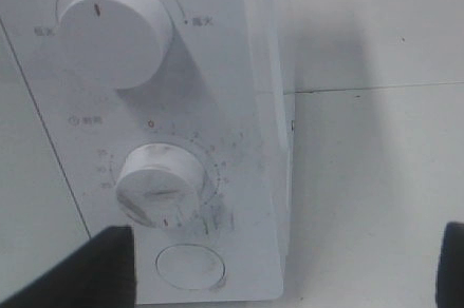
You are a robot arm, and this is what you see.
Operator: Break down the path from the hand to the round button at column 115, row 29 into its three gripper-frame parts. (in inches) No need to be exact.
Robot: Left by 2 inches, up by 1 inch, forward by 3 inches
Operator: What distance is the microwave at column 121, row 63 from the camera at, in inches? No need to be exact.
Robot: 8 inches
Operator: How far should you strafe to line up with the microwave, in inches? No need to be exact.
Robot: Left by 2 inches
